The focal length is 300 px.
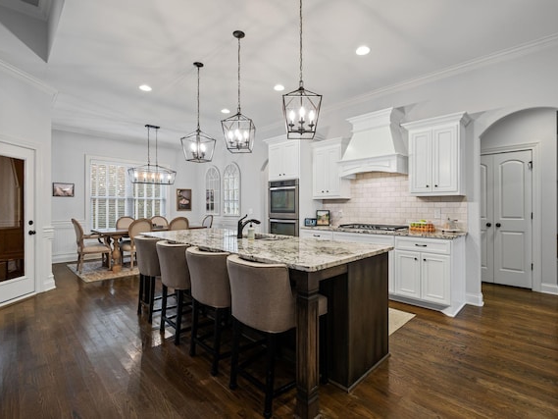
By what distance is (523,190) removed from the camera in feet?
14.5

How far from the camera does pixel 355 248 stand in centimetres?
239

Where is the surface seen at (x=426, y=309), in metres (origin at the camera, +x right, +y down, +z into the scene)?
(1.83, 1.24, 3.63)

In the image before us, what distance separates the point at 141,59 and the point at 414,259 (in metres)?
4.20

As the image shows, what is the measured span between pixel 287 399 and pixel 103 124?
22.4 ft

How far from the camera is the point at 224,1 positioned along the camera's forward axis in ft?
8.63

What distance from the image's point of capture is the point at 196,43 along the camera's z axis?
3.31m

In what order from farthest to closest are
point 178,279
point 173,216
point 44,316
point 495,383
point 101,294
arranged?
point 173,216 > point 101,294 > point 44,316 > point 178,279 > point 495,383

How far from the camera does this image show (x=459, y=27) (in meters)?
2.97

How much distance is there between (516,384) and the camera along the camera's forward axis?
210 cm

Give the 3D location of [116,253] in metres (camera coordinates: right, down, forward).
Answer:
(-3.17, 0.86, 5.84)

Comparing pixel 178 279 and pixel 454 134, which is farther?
pixel 454 134

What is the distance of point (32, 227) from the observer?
4348mm

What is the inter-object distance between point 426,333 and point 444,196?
1929 millimetres

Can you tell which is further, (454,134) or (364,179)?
(364,179)

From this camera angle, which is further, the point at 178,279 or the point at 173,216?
the point at 173,216

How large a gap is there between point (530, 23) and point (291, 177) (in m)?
3.52

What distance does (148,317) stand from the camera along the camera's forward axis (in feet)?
11.2

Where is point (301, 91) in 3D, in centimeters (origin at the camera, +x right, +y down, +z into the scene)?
(19, -97, 245)

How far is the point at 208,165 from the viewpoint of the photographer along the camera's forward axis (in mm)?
8768

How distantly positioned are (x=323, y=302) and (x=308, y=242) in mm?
869

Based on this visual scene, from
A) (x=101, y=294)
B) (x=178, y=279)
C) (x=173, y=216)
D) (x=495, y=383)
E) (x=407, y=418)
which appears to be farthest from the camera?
(x=173, y=216)

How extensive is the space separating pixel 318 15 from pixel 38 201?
456cm
